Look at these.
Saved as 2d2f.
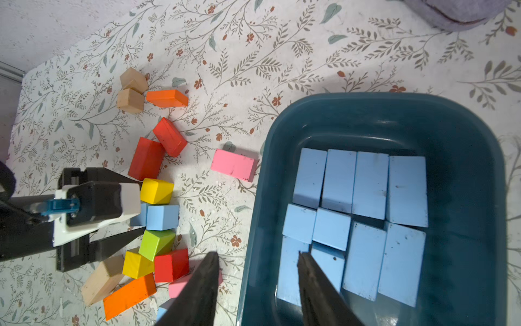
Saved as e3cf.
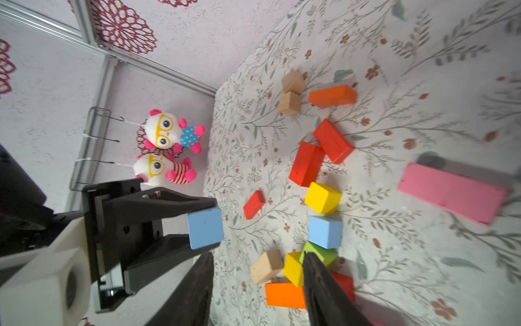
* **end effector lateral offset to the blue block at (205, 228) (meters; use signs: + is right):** -0.047
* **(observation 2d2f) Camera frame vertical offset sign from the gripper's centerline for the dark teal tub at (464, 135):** up
